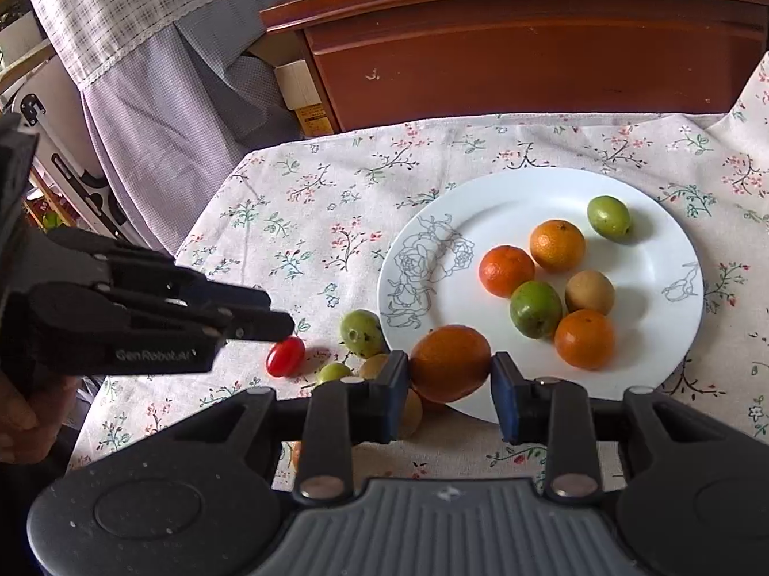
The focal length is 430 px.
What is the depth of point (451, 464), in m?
0.208
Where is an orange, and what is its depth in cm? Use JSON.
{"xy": [585, 340], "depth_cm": 21.0}
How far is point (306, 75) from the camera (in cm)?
53.9
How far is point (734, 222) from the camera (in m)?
0.260
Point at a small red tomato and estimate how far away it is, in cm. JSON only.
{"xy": [285, 357], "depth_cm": 25.8}
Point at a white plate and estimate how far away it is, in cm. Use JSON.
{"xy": [429, 277], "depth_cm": 28.4}
